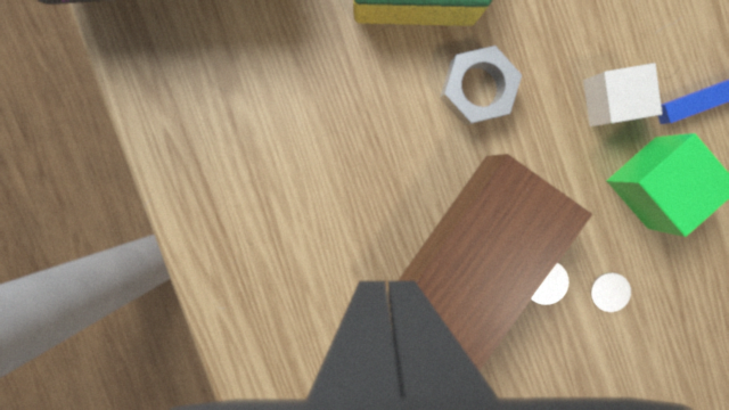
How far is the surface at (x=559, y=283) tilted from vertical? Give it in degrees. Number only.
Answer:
90
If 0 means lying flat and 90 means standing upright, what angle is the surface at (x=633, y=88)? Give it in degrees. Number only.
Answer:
0
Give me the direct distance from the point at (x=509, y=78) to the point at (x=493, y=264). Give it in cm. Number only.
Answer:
9
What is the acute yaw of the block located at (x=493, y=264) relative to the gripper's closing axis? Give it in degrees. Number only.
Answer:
56
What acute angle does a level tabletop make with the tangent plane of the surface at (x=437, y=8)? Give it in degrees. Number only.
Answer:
89
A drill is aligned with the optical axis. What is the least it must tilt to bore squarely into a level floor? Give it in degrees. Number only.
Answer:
4
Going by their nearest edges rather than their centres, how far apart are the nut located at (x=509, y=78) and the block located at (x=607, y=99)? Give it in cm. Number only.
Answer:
4
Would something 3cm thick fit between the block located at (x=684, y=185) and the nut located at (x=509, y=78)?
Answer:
Yes
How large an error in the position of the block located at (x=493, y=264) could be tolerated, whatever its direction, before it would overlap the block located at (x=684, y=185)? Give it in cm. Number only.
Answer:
3
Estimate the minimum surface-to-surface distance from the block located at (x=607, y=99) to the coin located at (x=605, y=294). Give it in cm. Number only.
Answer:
8
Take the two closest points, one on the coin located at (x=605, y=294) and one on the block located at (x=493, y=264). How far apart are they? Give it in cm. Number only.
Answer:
4
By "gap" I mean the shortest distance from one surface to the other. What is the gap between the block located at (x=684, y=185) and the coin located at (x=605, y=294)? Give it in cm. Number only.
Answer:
3
